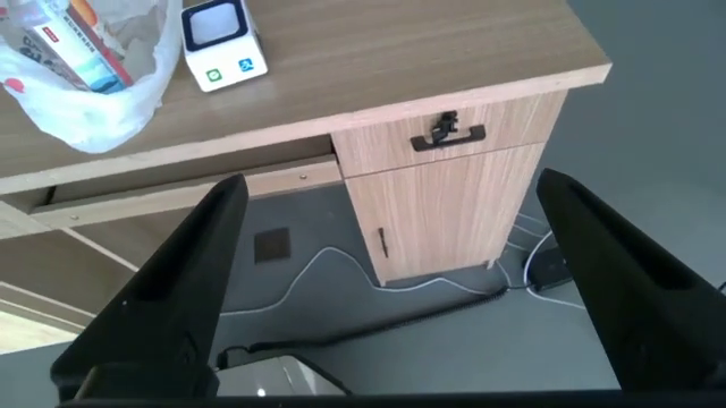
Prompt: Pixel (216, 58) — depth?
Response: 47.2 cm.

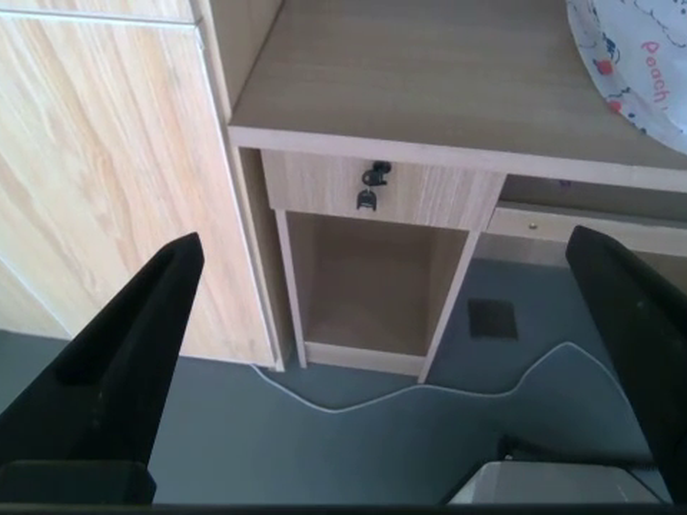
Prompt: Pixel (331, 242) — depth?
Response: 104.1 cm.

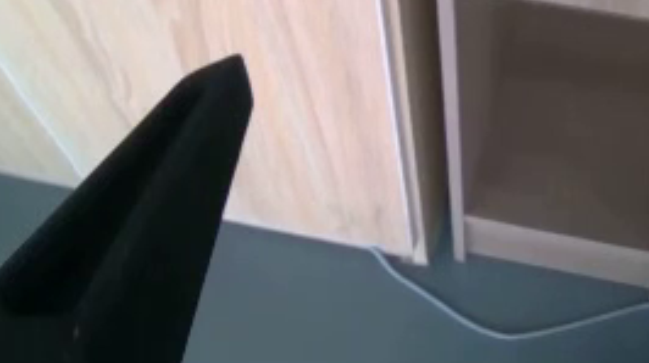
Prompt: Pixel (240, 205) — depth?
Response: 95.5 cm.

